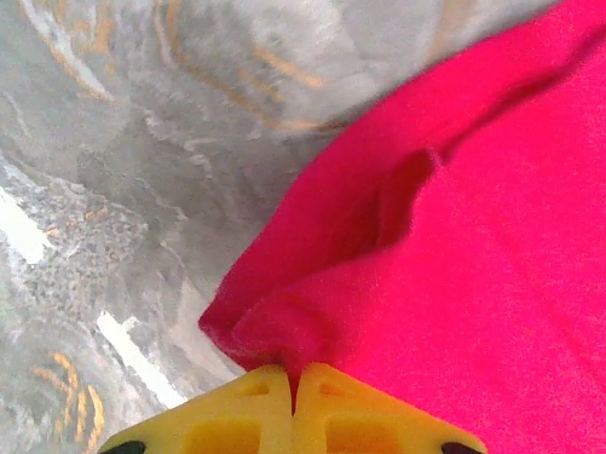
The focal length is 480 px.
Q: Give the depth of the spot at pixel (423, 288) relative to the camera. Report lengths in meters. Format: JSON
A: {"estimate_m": 0.143}
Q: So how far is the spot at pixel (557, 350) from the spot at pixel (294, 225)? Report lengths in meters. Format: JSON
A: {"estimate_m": 0.102}
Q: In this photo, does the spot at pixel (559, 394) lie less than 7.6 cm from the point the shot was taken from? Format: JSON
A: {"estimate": false}
